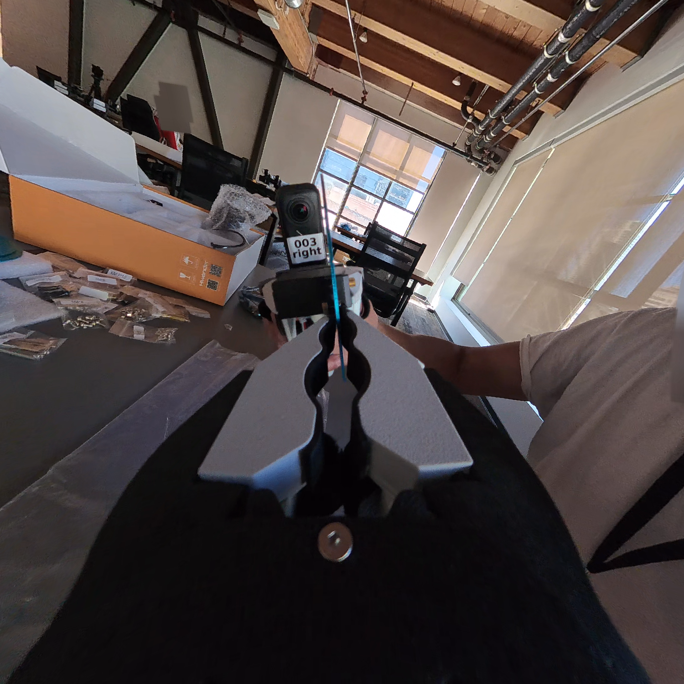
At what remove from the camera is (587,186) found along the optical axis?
2.643m

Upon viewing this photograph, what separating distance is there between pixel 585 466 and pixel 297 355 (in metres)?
0.355

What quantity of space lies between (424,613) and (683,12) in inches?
172.61

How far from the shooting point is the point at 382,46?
434.2 centimetres

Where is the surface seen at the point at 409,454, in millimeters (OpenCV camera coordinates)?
(16, 27, 68)

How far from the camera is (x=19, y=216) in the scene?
1.269ft

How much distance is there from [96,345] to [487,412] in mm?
2686

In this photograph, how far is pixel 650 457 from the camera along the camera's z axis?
0.253 meters

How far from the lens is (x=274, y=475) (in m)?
0.065

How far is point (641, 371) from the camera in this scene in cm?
29.2

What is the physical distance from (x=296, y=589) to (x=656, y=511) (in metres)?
0.341

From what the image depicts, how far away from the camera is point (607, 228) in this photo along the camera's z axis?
2.214 meters

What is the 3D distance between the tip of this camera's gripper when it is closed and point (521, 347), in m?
0.382

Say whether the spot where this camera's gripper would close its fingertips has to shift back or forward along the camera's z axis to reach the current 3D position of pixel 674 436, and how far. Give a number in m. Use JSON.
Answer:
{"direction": "forward", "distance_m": 0.094}

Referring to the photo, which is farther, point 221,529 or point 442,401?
point 442,401

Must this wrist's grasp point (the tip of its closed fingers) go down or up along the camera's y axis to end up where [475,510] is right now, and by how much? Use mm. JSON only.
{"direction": "down", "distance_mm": 48}

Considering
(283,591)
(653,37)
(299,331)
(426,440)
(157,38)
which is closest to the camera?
(283,591)

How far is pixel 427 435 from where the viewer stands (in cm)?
7.3

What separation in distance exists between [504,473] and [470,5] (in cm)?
510.1

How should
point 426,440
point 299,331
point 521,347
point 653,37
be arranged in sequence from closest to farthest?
point 426,440 < point 299,331 < point 521,347 < point 653,37

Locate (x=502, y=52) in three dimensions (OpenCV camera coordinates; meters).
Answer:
(1.967, -3.552, 3.517)

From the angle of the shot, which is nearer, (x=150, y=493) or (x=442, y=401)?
(x=150, y=493)

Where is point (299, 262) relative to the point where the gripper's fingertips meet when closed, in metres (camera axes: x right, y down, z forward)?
(-0.048, -0.075, 0.171)

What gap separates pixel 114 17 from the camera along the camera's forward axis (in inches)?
190.00

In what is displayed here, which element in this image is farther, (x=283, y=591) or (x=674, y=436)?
(x=674, y=436)

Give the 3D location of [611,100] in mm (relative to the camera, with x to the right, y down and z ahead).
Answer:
(2563, -2292, 2725)

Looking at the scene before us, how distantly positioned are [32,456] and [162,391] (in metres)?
0.096
